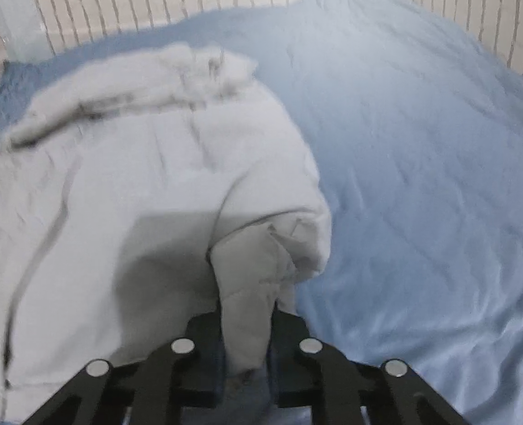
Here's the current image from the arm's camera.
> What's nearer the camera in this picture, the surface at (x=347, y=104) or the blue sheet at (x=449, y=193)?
The blue sheet at (x=449, y=193)
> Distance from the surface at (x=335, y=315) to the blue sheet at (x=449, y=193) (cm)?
18.4 cm
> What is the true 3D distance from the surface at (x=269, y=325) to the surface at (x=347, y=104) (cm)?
35.9 cm
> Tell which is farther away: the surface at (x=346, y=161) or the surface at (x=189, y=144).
The surface at (x=346, y=161)
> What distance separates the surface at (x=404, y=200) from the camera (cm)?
24.6 cm
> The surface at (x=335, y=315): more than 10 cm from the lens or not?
Yes
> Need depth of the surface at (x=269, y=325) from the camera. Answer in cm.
9.2 cm
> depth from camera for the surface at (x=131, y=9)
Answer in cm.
93.2 cm
